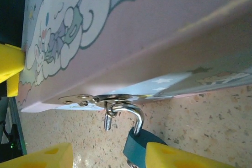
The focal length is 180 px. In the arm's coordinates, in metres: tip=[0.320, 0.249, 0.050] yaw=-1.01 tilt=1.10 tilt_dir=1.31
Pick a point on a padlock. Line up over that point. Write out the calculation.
Padlock: pixel (138, 149)
Going straight down, the gripper lands at: (135, 148)
Offset right in the picture ≈ 0.001 m
Offset up in the picture ≈ 0.000 m
Picture right, in the arm's axes = (cos(yaw), sin(yaw)) = (cos(-1.01), sin(-1.01)) = (0.532, -0.847)
Picture up, in the arm's axes = (-sin(yaw), cos(yaw)) = (0.847, 0.532)
Move = offset right × picture right + offset up × picture up = 0.001 × (0.532, -0.847) + 0.000 × (0.847, 0.532) = (0.001, -0.001) m
Target = tip + move = (0.320, 0.249) + (0.001, -0.001) = (0.321, 0.248) m
Length of the move = √(0.001² + (-0.001)²) = 0.001 m
Lined up already (within 0.02 m)? 0.001 < 0.02, so yes
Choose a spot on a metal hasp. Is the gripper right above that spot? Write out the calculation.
Metal hasp: pixel (97, 98)
Going straight down, the gripper lands at: (135, 148)
Offset right in the picture ≈ 0.010 m, after correcting for the viewing angle (in raw pixels, the point is left of the landing spot)
Offset up in the picture ≈ 0.026 m
Picture right, in the arm's axes = (cos(yaw), sin(yaw)) = (cos(-1.01), sin(-1.01)) = (0.532, -0.847)
Picture up, in the arm's axes = (-sin(yaw), cos(yaw)) = (0.847, 0.532)
Move = offset right × picture right + offset up × picture up = 0.010 × (0.532, -0.847) + 0.026 × (0.847, 0.532) = (0.027, 0.005) m
Target = tip + move = (0.320, 0.249) + (0.027, 0.005) = (0.347, 0.254) m
Length of the move = √(0.027² + 0.005²) = 0.027 m
Lined up (within 0.02 m)? 0.027 ≥ 0.02, so no
